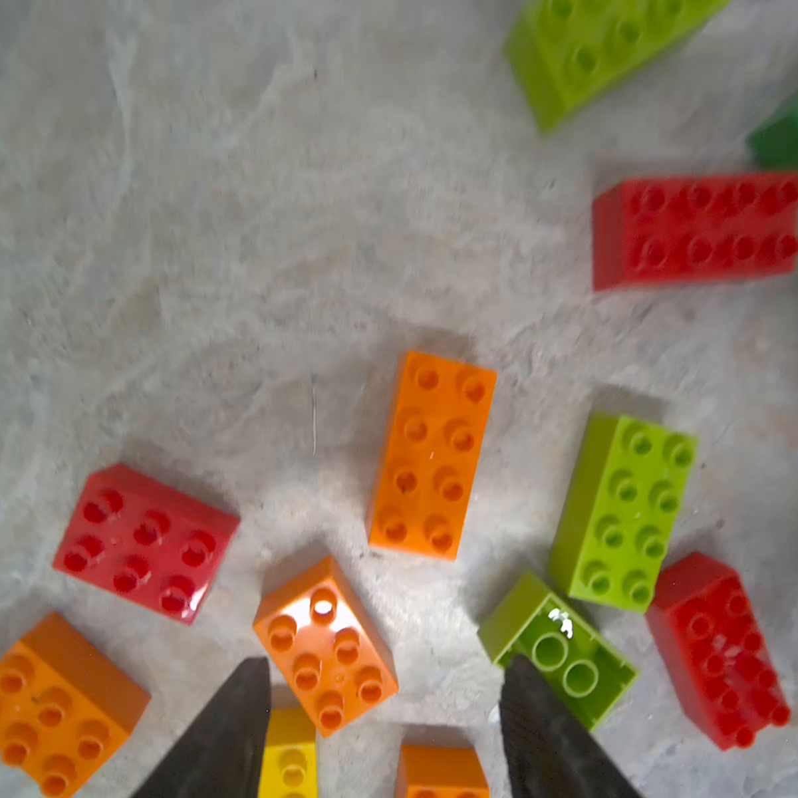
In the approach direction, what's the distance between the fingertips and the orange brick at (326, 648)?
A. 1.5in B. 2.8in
A.
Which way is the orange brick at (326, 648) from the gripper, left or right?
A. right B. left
B.
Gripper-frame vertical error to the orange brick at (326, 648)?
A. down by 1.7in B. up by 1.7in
A.
